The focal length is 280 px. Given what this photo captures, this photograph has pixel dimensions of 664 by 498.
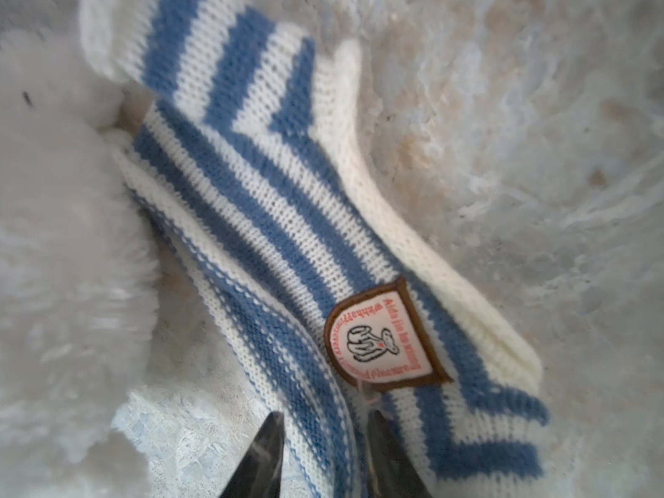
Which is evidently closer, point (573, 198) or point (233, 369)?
point (573, 198)

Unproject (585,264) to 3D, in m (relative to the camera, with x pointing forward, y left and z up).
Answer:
(0.093, -0.080, -0.005)

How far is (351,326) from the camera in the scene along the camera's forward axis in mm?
92

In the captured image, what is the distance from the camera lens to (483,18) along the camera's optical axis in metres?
0.090

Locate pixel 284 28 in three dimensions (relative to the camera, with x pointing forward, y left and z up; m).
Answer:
(0.074, 0.012, 0.052)

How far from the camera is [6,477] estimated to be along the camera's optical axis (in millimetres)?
57

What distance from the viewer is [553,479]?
4.01 inches

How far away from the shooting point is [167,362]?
0.391 feet

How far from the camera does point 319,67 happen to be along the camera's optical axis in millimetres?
77

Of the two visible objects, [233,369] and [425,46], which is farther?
[233,369]

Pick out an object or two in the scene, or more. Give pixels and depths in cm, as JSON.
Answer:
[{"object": "brown-edged badge", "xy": [384, 341], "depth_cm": 8.9}, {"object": "blue-and-white striped shirt", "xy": [262, 207], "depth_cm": 9.6}]

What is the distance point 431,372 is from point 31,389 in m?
0.106

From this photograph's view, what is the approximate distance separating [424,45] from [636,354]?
0.376 feet

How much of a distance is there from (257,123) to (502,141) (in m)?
0.075

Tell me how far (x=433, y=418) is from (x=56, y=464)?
0.105m

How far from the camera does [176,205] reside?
0.099 meters

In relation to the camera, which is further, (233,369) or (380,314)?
(233,369)

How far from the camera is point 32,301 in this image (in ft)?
0.210
